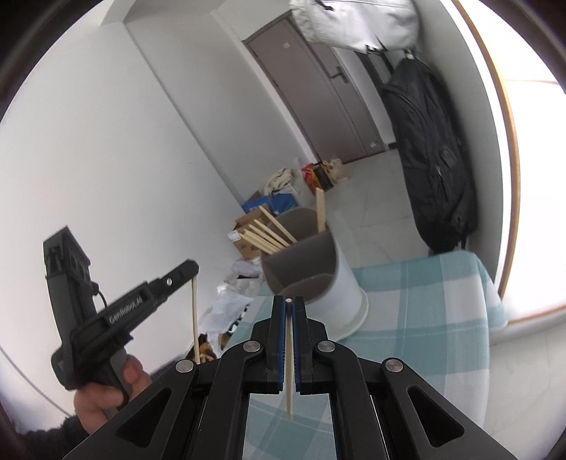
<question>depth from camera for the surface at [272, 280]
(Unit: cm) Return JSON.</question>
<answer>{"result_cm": 30.6}</answer>
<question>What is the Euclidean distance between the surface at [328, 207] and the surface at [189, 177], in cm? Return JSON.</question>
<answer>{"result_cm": 105.1}</answer>
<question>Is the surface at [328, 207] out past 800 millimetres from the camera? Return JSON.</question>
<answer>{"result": true}</answer>
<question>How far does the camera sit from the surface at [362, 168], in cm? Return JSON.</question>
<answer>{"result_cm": 200.5}</answer>
